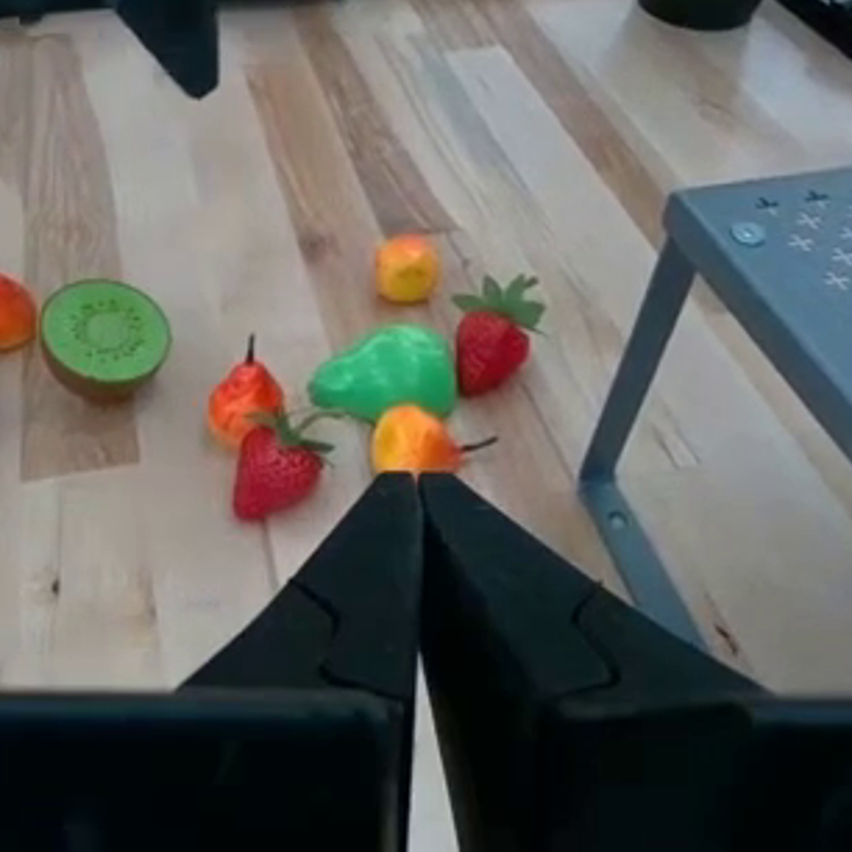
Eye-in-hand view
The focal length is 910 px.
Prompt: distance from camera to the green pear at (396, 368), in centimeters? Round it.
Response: 37 centimeters.

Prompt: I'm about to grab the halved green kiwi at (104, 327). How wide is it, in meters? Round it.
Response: 0.05 meters.

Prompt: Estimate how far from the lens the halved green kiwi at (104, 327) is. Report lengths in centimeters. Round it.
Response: 36 centimeters.

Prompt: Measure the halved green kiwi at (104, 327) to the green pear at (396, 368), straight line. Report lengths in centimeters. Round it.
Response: 12 centimeters.

